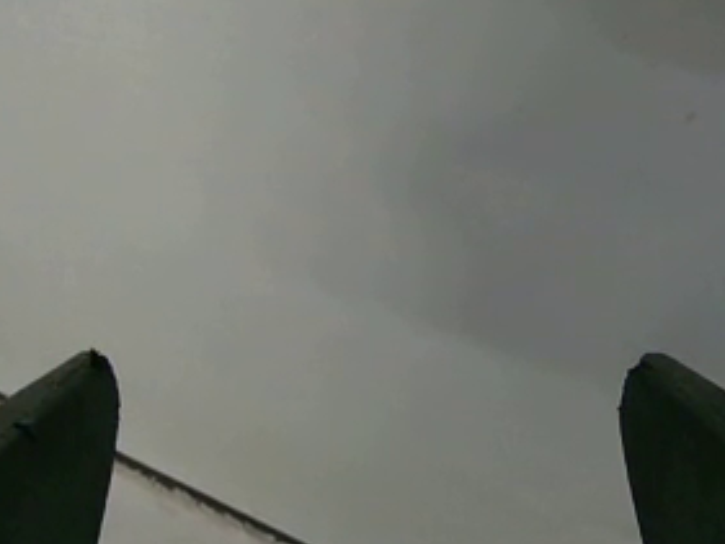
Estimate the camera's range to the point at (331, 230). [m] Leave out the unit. 0.257
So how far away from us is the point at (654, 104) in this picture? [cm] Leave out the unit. 19.9
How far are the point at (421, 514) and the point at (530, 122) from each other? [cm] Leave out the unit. 12.4
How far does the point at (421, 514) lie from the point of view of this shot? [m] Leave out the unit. 0.286
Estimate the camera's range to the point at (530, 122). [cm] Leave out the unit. 21.5
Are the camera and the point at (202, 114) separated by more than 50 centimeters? no
